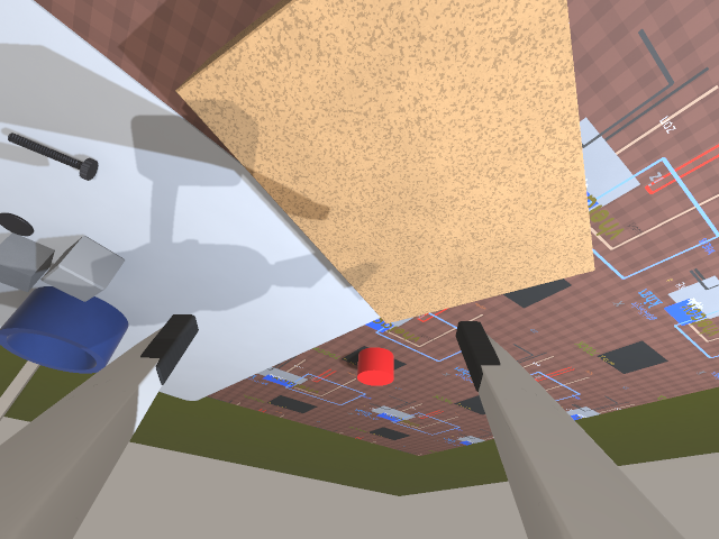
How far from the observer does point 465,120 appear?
0.149 meters

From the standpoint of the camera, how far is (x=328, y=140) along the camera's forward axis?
15.9 cm

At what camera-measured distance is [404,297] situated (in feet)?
0.804

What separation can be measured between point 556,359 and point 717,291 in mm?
156

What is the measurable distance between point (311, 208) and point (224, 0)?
103 mm

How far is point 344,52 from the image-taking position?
13.1 cm

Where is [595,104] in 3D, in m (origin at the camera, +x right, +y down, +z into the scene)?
(0.128, -0.089, 0.186)

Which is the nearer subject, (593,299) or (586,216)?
(586,216)

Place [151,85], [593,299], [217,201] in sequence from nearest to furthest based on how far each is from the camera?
1. [151,85]
2. [217,201]
3. [593,299]

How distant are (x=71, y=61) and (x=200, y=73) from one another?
102 millimetres

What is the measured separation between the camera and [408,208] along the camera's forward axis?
18.6 cm

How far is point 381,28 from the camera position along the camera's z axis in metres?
0.125

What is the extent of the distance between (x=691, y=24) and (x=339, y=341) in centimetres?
35.3

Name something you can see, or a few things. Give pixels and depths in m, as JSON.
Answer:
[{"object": "cylinder", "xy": [375, 366], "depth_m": 0.383}, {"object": "coin", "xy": [16, 225], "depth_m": 0.274}, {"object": "bolt", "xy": [85, 167], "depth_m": 0.218}, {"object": "cube", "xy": [83, 270], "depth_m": 0.270}, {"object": "box", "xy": [412, 140], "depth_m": 0.157}]

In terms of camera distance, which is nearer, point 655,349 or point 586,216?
point 586,216

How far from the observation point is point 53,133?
0.214 metres

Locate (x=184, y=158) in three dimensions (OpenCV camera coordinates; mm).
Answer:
(-113, -72, 223)

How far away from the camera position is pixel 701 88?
17.7cm
